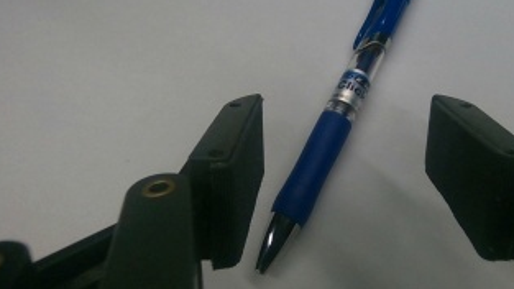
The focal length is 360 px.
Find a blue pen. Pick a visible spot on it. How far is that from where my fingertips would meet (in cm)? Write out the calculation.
Where the fingertips would meet: at (335, 119), depth ≈ 11.2 cm
Blue pen: at (332, 137), depth ≈ 11.9 cm
Ahead = object depth - fingertip depth = 11.9 - 11.2 = 0.7 cm
Right of the fingertips ≈ 0.0 cm
Down from the fingertips ≈ 0.6 cm
Distance = √(ahead² + right² + down²) = √(0.7² + 0.0² + 0.6²) = 0.9 cm
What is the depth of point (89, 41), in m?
0.162
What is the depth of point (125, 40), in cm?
16.2
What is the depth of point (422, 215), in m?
0.109
